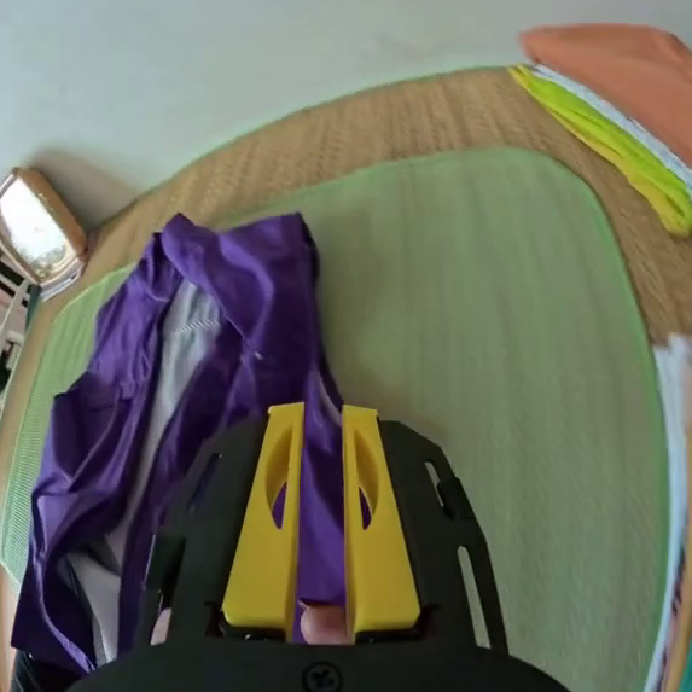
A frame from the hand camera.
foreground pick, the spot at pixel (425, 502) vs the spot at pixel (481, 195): the spot at pixel (425, 502)
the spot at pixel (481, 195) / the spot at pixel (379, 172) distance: 12.6 cm
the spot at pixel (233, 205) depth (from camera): 47.4 cm
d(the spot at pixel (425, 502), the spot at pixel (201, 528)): 5.5 cm
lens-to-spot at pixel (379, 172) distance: 37.9 cm
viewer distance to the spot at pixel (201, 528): 6.5 cm
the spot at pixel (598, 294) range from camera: 22.5 cm
